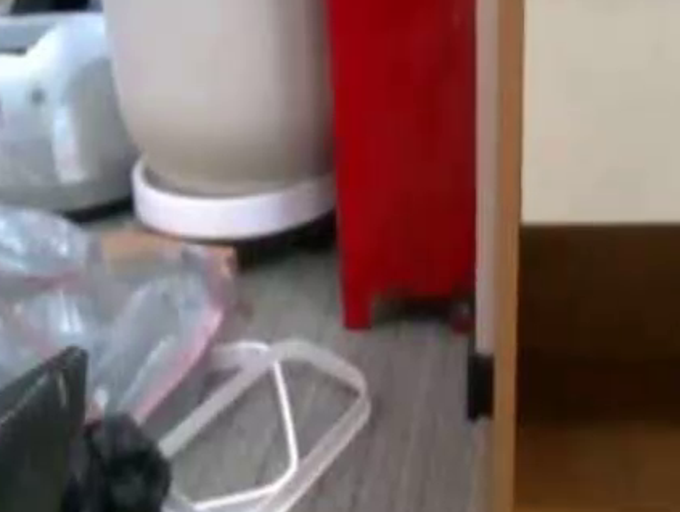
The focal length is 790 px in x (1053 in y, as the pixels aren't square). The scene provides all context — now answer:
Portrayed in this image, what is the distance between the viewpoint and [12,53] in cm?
137.2

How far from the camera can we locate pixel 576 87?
40.5 centimetres

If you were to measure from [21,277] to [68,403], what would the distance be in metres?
0.849

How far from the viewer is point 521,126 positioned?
418 mm

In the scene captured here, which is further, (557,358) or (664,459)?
(557,358)

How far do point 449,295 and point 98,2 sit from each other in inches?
35.67

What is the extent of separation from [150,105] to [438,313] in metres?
0.448

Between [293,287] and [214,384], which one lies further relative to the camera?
[293,287]

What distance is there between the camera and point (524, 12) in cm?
40.0

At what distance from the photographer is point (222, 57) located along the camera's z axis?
1.049 metres

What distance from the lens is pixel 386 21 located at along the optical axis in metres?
0.890

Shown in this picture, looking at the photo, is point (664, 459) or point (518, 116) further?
point (664, 459)

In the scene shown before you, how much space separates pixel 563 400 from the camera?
2.318ft

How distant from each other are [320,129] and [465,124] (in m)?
0.266

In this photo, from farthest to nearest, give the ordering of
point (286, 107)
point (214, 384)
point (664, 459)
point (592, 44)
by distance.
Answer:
point (286, 107) → point (214, 384) → point (664, 459) → point (592, 44)

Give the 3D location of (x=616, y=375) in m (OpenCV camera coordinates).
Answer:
(0.257, 0.084, 0.730)

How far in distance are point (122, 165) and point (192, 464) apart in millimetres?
696

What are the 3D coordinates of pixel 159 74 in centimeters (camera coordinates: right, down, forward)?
(-24.1, -18.0, 107.4)

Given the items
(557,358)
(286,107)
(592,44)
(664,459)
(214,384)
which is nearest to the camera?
(592,44)

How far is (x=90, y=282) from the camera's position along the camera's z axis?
904mm

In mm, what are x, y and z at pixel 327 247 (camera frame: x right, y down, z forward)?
(-19, -8, 1188)

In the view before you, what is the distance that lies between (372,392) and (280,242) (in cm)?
35.5

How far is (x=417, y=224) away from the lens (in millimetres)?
960
